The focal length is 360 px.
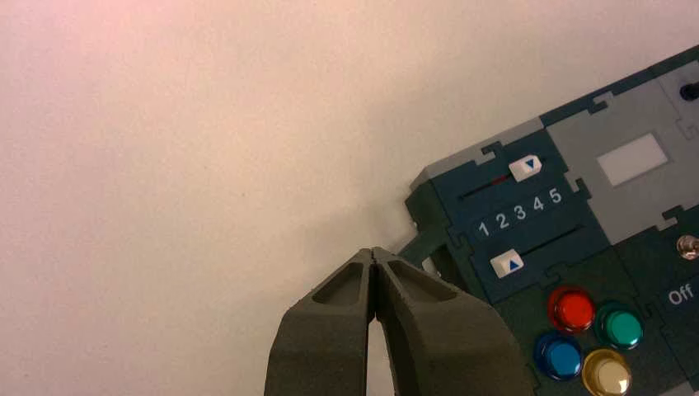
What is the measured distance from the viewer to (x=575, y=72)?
0.371 m

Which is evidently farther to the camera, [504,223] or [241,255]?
[241,255]

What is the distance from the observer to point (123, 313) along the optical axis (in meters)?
0.341

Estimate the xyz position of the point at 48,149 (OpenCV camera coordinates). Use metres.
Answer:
(-0.314, -0.054, 0.370)

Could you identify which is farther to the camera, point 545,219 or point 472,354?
point 545,219

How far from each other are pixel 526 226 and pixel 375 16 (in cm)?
27.2

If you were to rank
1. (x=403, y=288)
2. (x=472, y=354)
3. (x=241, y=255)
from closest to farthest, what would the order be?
(x=472, y=354)
(x=403, y=288)
(x=241, y=255)

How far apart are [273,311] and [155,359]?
119 mm

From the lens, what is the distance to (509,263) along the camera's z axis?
9.71 inches

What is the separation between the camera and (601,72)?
0.371 metres

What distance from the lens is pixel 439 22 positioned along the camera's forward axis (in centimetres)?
38.5

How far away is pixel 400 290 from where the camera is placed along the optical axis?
97mm

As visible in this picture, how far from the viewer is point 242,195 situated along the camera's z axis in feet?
1.173

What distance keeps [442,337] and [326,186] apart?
0.289 metres

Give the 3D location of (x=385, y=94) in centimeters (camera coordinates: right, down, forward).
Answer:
(3.8, -11.1, 37.2)

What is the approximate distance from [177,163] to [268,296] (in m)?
0.164

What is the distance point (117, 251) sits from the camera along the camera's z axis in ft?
1.150

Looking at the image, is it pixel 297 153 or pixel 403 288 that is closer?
pixel 403 288

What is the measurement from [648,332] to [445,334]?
0.266 m

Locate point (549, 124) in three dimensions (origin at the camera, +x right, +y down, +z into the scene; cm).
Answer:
(15.5, -6.0, 27.5)

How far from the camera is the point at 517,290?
254 millimetres

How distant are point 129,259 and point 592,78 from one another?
506 millimetres

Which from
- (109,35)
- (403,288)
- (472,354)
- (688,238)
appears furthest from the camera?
(109,35)
